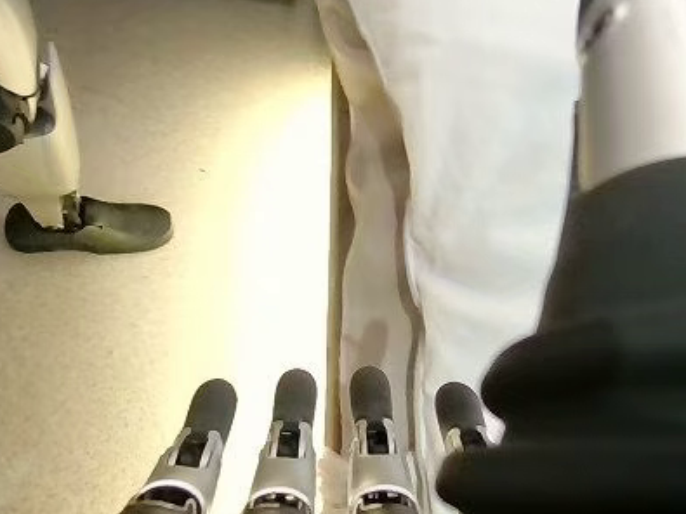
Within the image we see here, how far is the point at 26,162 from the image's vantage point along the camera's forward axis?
1.556ft

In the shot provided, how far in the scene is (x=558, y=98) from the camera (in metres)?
0.328

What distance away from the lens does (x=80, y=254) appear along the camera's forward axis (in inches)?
25.55

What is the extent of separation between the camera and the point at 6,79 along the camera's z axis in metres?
0.393
